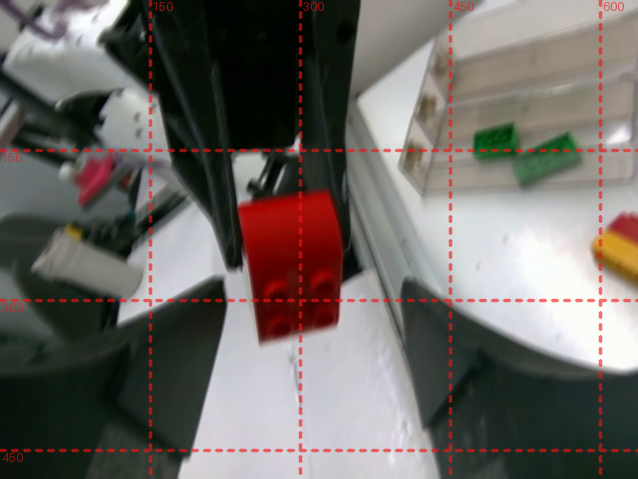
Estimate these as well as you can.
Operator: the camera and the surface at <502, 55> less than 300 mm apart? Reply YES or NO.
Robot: NO
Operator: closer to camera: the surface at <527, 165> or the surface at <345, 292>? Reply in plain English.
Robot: The nearer to the camera, of the surface at <527, 165> and the surface at <345, 292>, is the surface at <527, 165>.
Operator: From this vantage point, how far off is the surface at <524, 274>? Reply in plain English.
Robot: The z-distance from the camera to the surface at <524, 274> is 389 mm.
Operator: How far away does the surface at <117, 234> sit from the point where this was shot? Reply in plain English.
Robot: In this image, the depth of the surface at <117, 234> is roughly 2578 mm.
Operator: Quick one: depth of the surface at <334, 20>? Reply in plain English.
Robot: Along the camera's viewing axis, the surface at <334, 20> is 143 mm out.
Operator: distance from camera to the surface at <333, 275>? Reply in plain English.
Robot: The surface at <333, 275> lies at roughly 132 mm from the camera.
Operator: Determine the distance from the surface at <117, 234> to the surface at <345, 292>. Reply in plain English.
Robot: From the surface at <117, 234> to the surface at <345, 292> it is 2513 mm.
